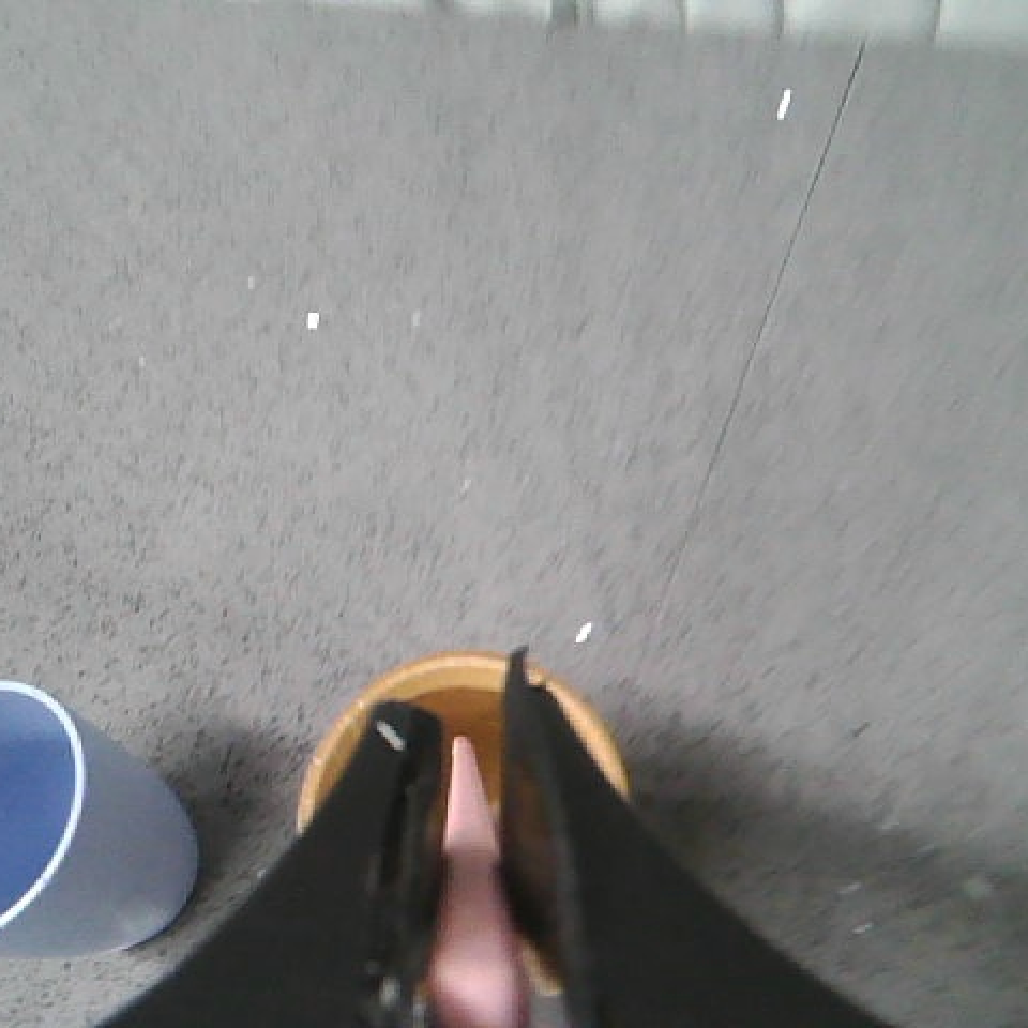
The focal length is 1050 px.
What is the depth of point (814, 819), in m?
0.352
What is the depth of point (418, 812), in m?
0.089
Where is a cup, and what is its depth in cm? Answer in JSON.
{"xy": [9, 834], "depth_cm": 37.0}
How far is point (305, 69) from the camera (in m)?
0.610
